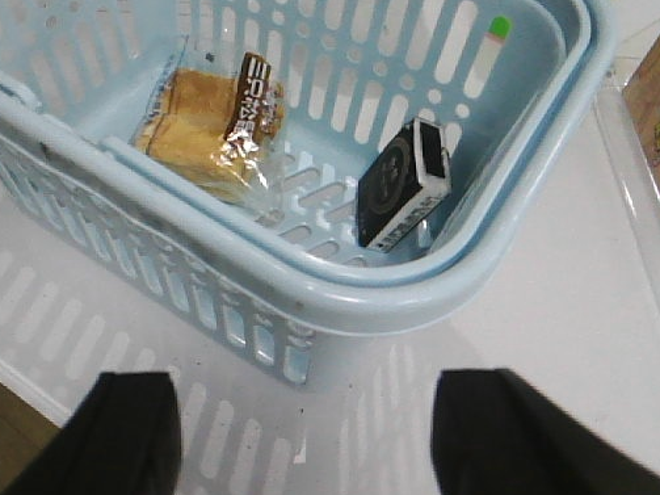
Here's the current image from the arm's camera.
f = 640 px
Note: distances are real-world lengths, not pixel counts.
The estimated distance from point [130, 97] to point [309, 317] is 32.7 centimeters.
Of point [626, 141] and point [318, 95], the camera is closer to point [318, 95].
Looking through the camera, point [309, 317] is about 21.5 centimeters away.
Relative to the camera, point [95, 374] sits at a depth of 37.0 centimeters.
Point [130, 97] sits 47.7 centimeters from the camera.
